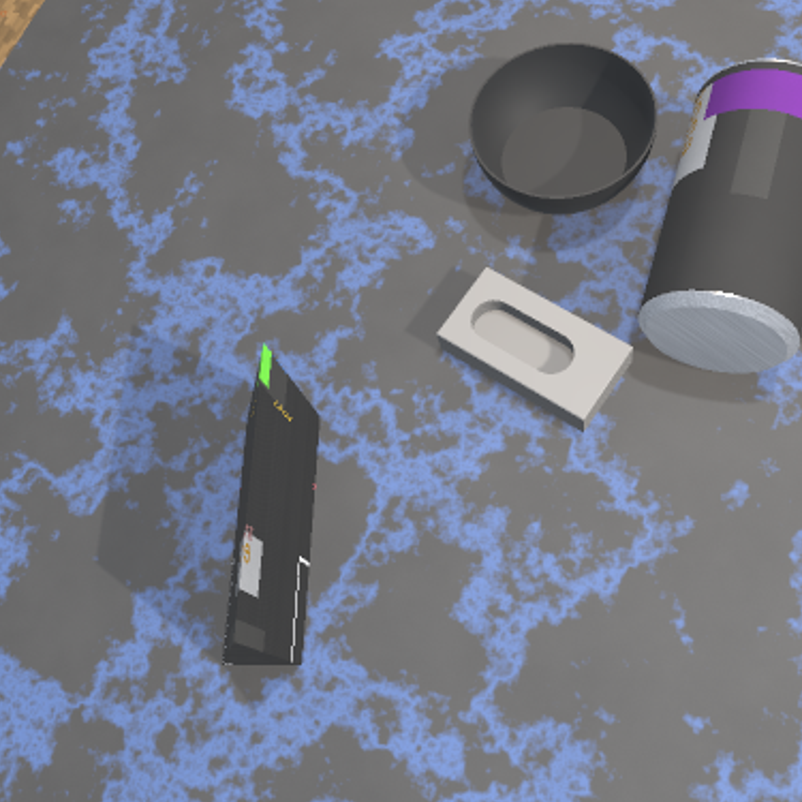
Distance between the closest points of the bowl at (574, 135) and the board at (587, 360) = 3.3 cm
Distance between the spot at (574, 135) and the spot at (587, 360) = 12.7 cm
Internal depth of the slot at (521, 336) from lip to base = 1.0 cm
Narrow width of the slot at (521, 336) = 2.0 cm
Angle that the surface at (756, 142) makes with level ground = 6°
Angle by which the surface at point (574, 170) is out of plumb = 90°
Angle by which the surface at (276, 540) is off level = 90°
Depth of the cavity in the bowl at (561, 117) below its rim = 3.1 cm
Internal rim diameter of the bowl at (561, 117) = 8.5 cm
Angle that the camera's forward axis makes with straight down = 24°
